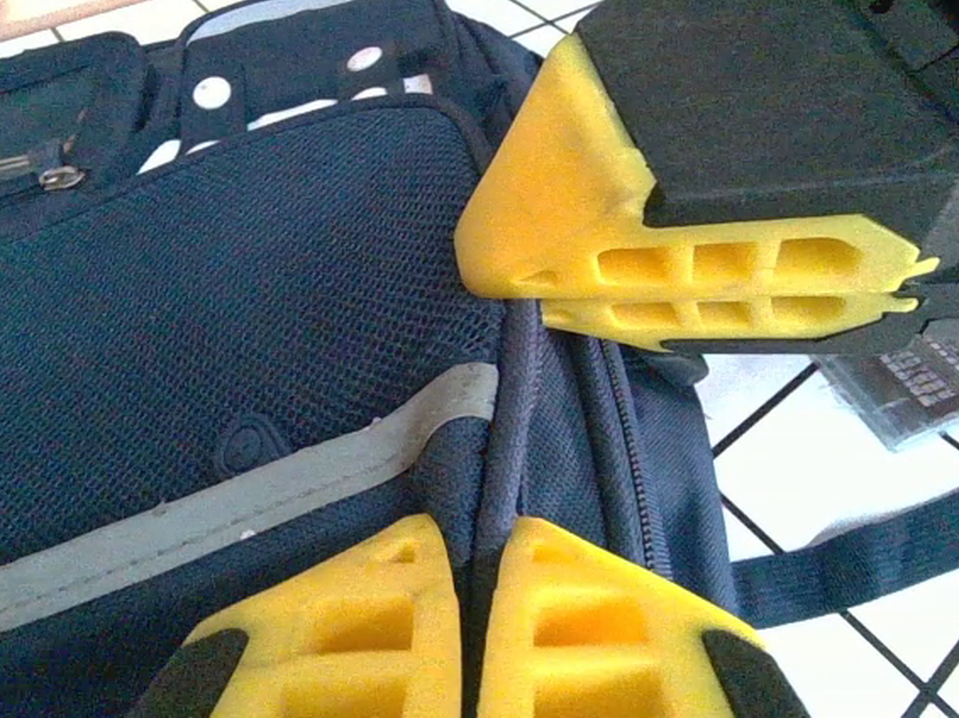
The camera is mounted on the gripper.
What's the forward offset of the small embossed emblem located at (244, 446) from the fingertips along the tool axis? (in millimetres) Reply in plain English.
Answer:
Projected onto the approach axis, the distance from the fingertips to the small embossed emblem located at (244, 446) comes to 41 mm.
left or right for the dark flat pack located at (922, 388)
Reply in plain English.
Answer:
Relative to the end effector, the dark flat pack located at (922, 388) falls on the right.
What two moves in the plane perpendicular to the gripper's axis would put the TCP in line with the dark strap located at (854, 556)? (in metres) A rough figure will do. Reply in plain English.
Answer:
The alignment correction needed for the dark strap located at (854, 556) in the gripper's own frame is 0.15 m to the right and 0.12 m down.
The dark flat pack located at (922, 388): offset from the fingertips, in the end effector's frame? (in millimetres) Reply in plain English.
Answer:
Measured from the fingertips in the gripper's own frame, the dark flat pack located at (922, 388) lies 204 mm to the right, 83 mm down and 175 mm forward.
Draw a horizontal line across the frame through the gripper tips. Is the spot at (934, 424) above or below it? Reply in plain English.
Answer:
The spot at (934, 424) appears above the gripper tips in the frame.
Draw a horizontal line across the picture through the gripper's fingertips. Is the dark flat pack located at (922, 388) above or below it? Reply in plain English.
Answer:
The dark flat pack located at (922, 388) appears above the gripper's fingertips in the picture.
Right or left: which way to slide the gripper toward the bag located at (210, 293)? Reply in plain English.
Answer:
Compared with the jaws, the bag located at (210, 293) is off to the left.
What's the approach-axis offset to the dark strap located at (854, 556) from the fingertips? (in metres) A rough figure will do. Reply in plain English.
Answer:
Ignoring sideways offset, the dark strap located at (854, 556) is ahead of the fingertips along the approach axis by 0.11 m.
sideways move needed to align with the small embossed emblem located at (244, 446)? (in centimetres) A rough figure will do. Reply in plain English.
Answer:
Compared with the fingertips, the small embossed emblem located at (244, 446) sits off to the side by 4 cm to the left.
